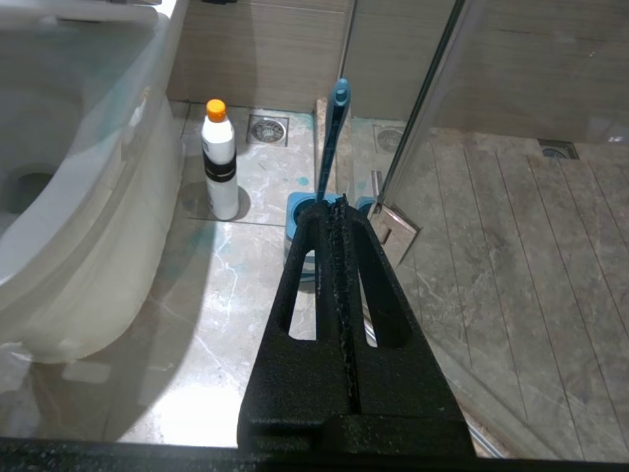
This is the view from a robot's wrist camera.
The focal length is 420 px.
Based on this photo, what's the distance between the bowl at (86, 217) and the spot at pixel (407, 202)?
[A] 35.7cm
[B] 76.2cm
[A]
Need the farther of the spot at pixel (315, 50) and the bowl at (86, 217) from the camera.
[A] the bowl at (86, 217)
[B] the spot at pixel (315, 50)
[B]
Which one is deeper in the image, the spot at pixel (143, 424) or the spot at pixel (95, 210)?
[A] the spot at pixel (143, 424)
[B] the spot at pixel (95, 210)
[A]
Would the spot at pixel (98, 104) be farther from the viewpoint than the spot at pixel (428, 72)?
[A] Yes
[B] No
[A]
